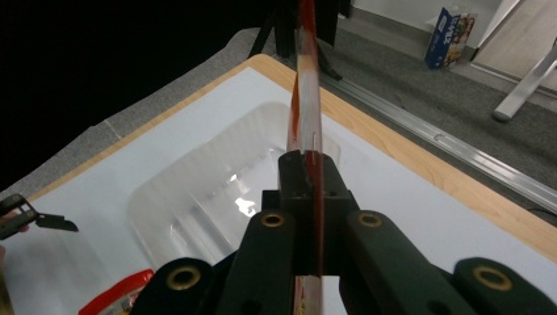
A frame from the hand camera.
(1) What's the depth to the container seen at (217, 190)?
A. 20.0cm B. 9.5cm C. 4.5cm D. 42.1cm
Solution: D.
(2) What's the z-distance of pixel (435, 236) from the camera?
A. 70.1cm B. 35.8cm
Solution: B.
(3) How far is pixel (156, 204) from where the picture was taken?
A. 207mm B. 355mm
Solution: B.
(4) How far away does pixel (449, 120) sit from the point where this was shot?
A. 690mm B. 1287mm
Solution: B.
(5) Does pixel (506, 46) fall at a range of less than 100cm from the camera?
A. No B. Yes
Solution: A.
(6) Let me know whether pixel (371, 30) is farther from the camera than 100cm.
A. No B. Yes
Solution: B.
